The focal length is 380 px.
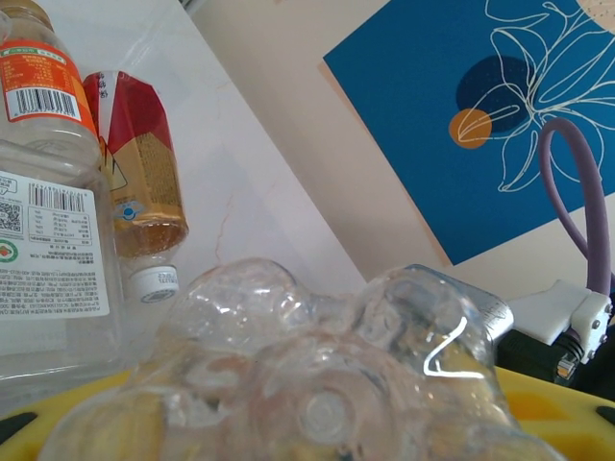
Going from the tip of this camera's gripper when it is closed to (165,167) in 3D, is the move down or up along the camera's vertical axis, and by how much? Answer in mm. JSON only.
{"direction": "up", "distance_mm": 82}

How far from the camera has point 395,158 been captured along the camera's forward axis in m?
0.632

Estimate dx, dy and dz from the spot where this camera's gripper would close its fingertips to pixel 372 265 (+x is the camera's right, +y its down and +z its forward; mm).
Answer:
(118, 31, 609)

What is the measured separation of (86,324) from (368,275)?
1.758ft

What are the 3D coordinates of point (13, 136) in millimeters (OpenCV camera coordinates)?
(-171, -54, 218)

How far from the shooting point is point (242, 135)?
0.546 meters

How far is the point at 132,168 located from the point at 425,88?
0.477 meters

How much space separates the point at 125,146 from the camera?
27.1 centimetres

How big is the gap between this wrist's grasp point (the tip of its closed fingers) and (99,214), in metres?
0.201

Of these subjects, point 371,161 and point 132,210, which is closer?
point 132,210

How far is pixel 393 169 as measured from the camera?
0.639 meters

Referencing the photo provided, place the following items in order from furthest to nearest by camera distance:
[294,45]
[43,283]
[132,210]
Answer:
[294,45] > [132,210] > [43,283]

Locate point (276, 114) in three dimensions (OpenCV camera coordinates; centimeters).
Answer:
(-5.7, -20.7, 67.9)

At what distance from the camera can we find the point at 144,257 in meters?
0.266

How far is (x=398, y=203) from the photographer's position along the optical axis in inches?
25.66

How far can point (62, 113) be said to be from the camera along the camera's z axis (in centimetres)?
23.4

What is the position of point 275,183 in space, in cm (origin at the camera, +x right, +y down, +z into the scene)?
(-4.8, -6.7, 55.4)

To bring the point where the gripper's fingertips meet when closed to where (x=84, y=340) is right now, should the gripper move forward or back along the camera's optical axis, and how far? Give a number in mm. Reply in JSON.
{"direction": "forward", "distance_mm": 143}

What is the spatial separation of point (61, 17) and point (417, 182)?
51.8 cm

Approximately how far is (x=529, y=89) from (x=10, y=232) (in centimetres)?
62.1

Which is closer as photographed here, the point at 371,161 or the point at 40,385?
the point at 40,385

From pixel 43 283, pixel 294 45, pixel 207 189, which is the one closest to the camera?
pixel 43 283

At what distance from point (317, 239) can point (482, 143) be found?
11.63 inches

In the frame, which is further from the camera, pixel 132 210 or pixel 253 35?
pixel 253 35

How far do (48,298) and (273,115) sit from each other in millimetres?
553

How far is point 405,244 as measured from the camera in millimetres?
670

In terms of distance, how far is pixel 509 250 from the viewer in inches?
24.17
